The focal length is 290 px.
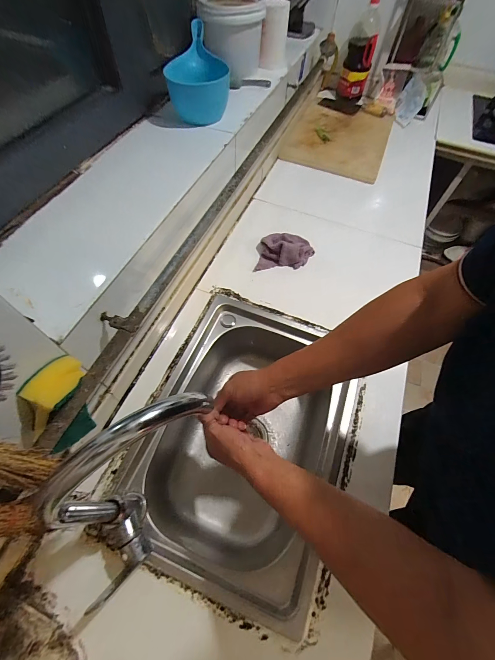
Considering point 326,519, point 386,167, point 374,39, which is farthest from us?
point 386,167

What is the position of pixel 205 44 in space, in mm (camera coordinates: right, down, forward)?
(-99, -681, 692)

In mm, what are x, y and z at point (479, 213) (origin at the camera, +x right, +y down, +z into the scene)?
(1201, -606, 1501)

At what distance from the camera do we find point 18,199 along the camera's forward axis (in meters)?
0.516

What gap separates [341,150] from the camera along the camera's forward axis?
3.446ft

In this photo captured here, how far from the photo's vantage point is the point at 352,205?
4.713 feet

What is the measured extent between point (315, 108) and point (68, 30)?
97.9 centimetres

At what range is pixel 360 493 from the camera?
1.674 feet

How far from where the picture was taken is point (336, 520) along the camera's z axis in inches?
11.87

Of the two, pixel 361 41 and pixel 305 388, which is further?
pixel 361 41

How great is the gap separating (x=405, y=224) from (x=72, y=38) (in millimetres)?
1596

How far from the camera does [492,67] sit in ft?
3.861

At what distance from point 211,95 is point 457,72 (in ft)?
3.811

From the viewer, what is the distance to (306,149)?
1.033 metres

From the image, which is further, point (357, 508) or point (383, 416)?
point (383, 416)

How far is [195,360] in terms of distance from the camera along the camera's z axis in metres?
0.648

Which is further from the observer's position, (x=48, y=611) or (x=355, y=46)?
(x=355, y=46)

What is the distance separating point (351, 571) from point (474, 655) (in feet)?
0.297

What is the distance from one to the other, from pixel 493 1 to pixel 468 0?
0.416ft

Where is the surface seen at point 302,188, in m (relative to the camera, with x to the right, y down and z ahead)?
(0.238, -0.610, 1.248)

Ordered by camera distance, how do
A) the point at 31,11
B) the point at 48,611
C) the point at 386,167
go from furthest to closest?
the point at 386,167
the point at 31,11
the point at 48,611

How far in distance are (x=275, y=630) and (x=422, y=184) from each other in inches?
68.75

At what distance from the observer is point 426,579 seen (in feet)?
0.787
